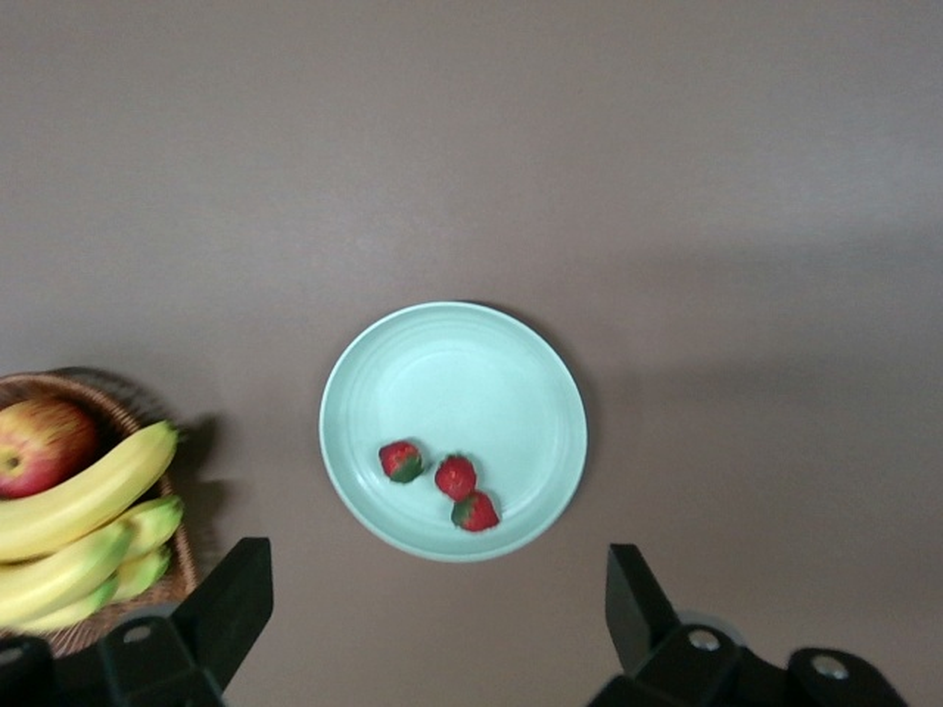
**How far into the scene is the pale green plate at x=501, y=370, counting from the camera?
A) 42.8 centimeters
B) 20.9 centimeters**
A)

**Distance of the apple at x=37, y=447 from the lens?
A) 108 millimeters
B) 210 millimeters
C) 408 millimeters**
C)

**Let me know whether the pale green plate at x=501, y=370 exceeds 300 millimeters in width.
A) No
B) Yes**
A)

